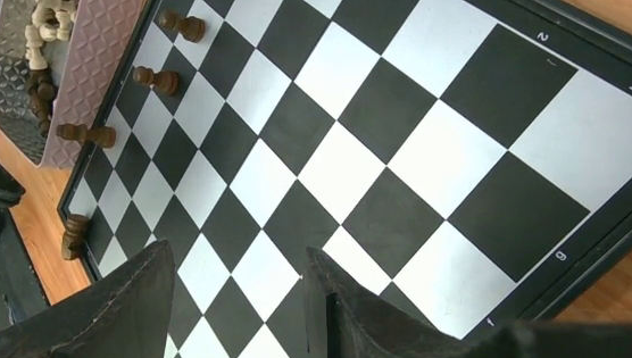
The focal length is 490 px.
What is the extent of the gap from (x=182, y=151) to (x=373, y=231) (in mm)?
146

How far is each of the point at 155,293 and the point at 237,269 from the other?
0.510ft

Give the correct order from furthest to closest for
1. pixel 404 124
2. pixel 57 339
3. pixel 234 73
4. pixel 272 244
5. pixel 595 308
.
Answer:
pixel 234 73 > pixel 272 244 > pixel 404 124 > pixel 595 308 > pixel 57 339

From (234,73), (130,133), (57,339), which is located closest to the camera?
(57,339)

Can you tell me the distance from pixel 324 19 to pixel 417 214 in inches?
4.25

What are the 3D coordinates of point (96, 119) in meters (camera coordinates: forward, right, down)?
(0.380, -0.179, -0.048)

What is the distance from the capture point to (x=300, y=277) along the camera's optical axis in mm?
245

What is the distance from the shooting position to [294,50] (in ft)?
0.85

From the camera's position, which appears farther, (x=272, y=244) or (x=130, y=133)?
(x=130, y=133)

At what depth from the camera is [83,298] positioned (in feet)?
0.30

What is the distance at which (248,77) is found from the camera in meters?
0.28

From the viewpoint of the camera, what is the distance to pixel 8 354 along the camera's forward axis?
2.45 inches

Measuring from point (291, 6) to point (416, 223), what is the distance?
13.3 centimetres

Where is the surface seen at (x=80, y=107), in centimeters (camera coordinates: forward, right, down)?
(37.7, -19.1, -5.8)

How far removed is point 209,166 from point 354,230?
0.11 meters

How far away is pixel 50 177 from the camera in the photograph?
18.39 inches

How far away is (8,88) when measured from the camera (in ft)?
1.58

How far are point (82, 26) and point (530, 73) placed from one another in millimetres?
313

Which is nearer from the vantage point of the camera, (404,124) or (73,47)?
(404,124)

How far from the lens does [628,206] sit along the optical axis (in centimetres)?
17.0

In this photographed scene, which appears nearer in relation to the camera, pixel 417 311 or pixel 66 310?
pixel 66 310

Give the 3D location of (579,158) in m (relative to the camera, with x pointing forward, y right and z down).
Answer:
(0.179, 0.089, -0.007)

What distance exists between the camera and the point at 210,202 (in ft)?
0.95
